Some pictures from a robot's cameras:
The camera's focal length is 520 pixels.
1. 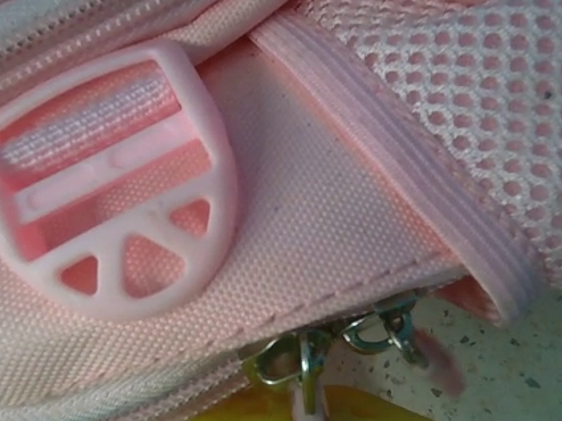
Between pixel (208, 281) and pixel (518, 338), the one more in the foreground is pixel (208, 281).
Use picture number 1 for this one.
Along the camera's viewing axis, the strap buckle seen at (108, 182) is 6.7 centimeters out.
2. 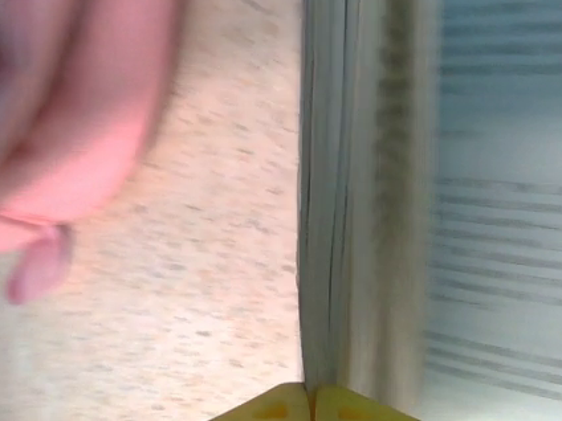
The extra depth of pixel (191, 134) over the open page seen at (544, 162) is 8.9 centimeters.
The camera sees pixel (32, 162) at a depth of 24.3 centimeters.
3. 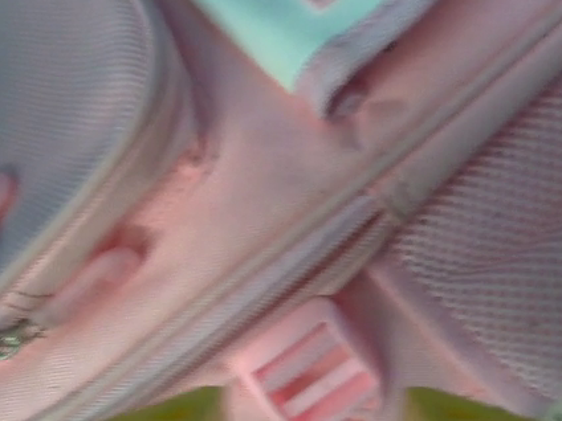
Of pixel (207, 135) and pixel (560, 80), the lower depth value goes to pixel (560, 80).
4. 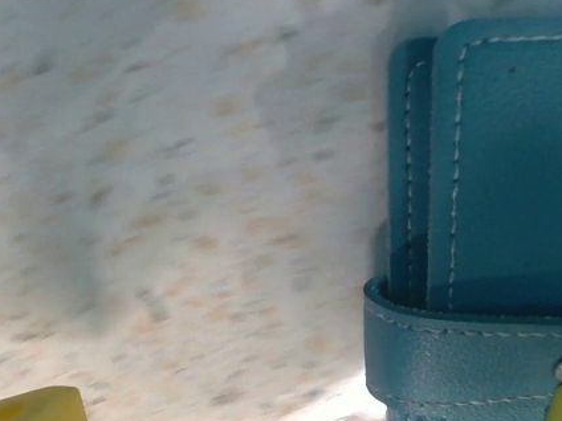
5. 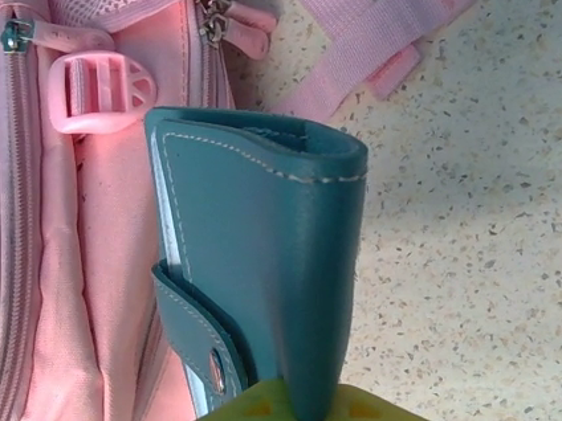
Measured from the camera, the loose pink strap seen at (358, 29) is 23.3 centimeters away.
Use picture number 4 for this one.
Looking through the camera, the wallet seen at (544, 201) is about 8.0 centimeters away.
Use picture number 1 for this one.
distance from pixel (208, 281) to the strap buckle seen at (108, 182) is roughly 1.8 centimeters
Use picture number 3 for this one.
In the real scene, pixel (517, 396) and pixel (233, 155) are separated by 10.5 centimeters, point to point.
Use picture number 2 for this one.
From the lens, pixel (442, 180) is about 18.1 centimeters away.
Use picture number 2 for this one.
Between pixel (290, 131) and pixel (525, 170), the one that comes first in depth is pixel (525, 170).
